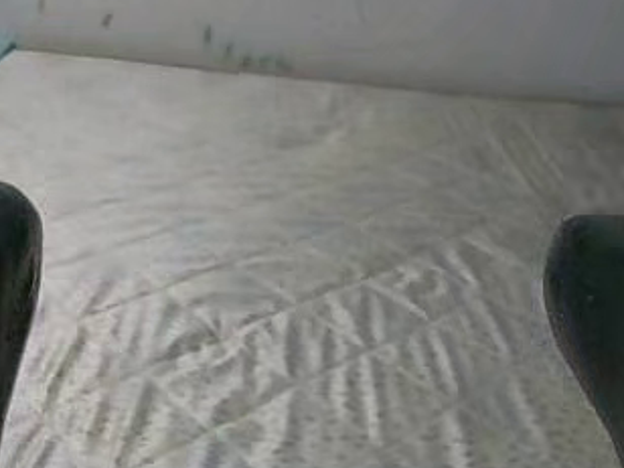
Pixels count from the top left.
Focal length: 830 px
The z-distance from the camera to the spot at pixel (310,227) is 983 millimetres.
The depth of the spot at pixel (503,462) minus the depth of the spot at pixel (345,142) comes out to -538 millimetres.
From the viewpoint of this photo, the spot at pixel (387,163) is 1175 millimetres away.
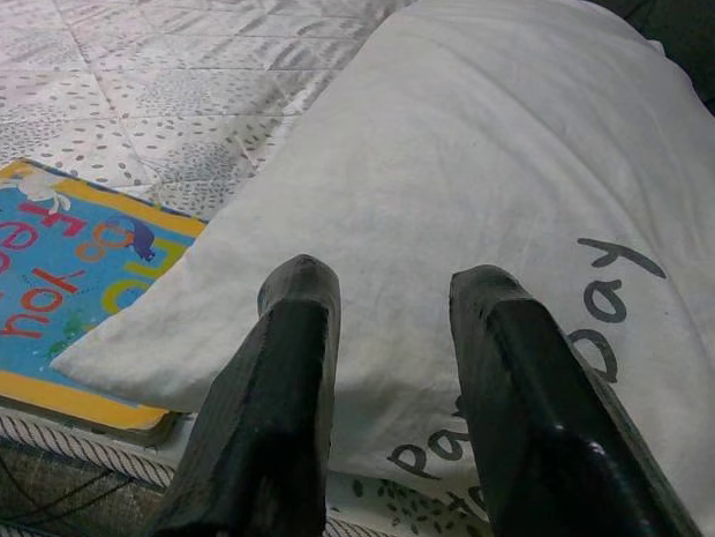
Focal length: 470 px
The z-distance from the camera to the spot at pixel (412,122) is 245 millimetres.
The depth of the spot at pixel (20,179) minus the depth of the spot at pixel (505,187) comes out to 140 millimetres.
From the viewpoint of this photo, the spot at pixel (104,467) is 236 millimetres away.
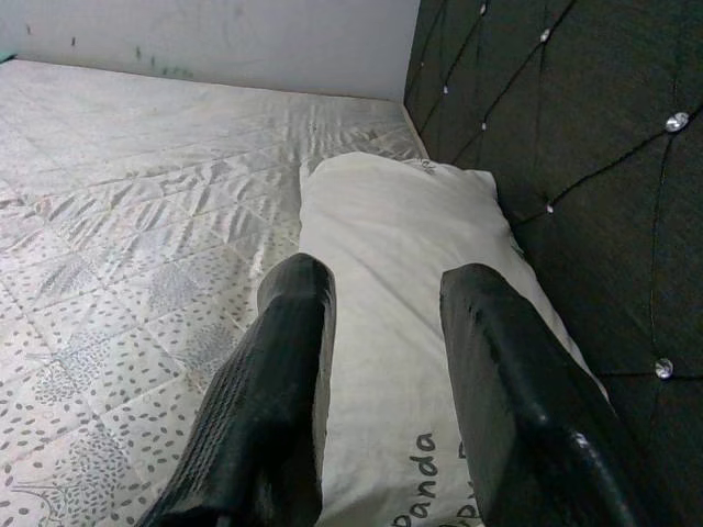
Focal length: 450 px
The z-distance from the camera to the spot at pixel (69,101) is 1152 millimetres.
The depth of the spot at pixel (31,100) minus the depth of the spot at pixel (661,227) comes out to 717 millimetres.
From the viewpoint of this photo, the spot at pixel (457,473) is 358 millimetres away.
